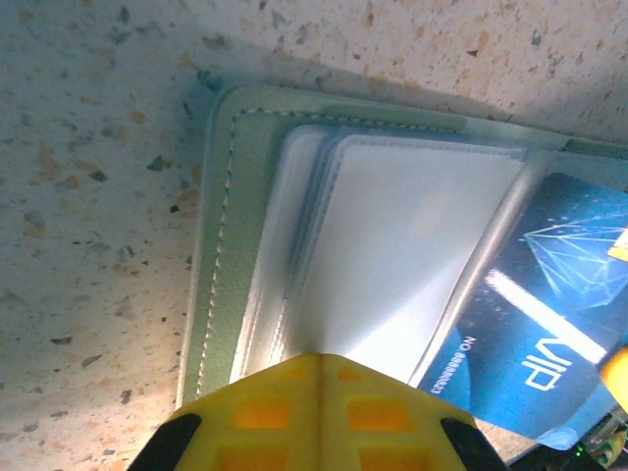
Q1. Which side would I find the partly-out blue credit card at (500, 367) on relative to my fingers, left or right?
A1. That's right.

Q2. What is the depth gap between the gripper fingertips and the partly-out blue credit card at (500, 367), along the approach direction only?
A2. I'd say 0.8 in.

